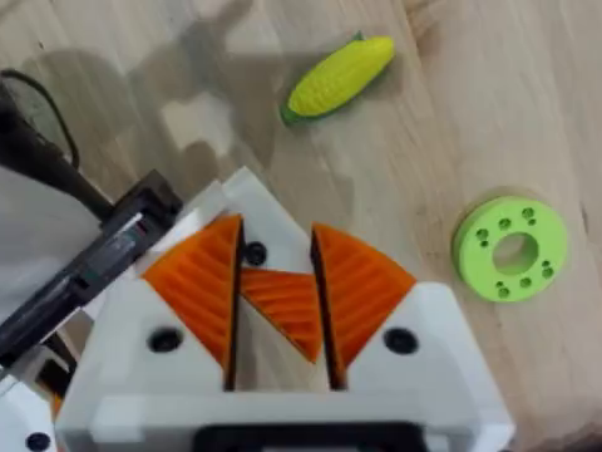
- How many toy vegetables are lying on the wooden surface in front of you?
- There is one toy vegetable on the surface.
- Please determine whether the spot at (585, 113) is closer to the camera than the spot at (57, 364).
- Nope.
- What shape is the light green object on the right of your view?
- A round ring with a central hole
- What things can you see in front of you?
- Toy corn, a green ring with small holes, orange and white gripper fingers, a black cable, a wooden surface
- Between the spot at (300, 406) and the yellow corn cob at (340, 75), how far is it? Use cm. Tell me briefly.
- About 26.1 cm, straight-line.
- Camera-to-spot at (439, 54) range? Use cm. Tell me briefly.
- It's 34.6 cm away.
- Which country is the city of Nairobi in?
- Nairobi is in Kenya.
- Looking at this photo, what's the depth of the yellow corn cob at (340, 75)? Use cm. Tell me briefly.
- I'd estimate 31.6 cm.
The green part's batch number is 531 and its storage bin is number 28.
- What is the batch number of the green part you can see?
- The green part's batch number is 531.
